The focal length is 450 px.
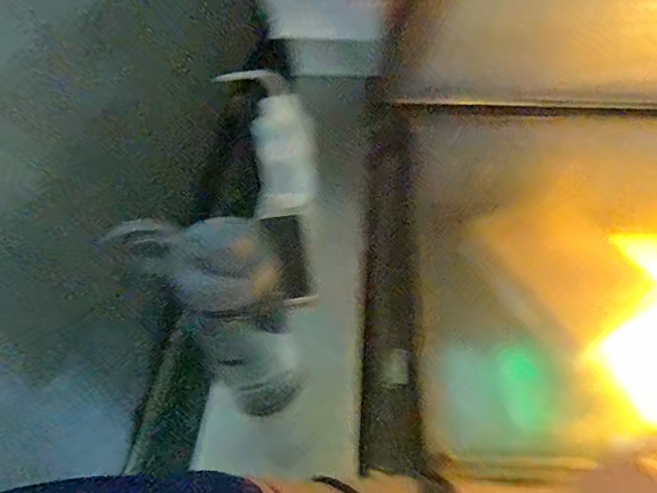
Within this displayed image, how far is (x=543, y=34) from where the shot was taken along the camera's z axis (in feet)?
2.991

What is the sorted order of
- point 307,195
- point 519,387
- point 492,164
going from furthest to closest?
point 519,387
point 492,164
point 307,195

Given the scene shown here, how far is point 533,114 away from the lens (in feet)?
3.416

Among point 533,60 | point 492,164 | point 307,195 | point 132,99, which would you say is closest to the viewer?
point 132,99

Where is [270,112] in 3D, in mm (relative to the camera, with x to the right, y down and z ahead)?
(-78, -186, 643)

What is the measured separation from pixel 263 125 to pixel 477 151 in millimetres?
641

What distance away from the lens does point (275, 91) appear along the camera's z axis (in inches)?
25.55

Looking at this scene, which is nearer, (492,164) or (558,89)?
(558,89)

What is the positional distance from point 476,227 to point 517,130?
0.922 feet

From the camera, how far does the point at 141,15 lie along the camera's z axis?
0.380m

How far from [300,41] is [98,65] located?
20.58 inches

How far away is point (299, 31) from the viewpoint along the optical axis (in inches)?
31.20

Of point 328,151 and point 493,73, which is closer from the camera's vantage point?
point 328,151

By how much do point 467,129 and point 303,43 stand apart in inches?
17.85

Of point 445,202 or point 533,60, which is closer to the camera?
point 533,60

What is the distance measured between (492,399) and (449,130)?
1.105 m

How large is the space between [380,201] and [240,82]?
31.5 cm

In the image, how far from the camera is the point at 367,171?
0.753m

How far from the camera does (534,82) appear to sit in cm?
98.5

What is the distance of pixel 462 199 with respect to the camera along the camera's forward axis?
46.44 inches

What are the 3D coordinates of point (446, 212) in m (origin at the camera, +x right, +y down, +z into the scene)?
(0.322, -0.090, 1.200)

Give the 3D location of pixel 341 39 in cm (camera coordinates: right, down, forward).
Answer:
(2.7, -37.5, 83.3)

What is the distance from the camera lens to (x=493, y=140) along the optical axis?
1089mm
